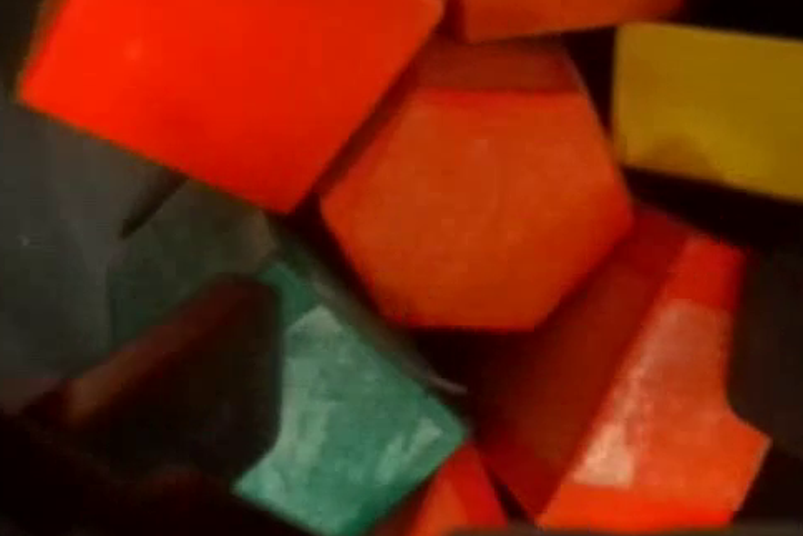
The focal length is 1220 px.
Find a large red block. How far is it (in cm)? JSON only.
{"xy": [472, 191], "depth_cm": 15.9}
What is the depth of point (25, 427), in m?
0.110
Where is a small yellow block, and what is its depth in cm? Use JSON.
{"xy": [737, 105], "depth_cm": 14.8}
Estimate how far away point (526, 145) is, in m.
0.156
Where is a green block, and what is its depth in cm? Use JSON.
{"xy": [369, 437], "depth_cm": 16.5}
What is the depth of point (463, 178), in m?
0.158
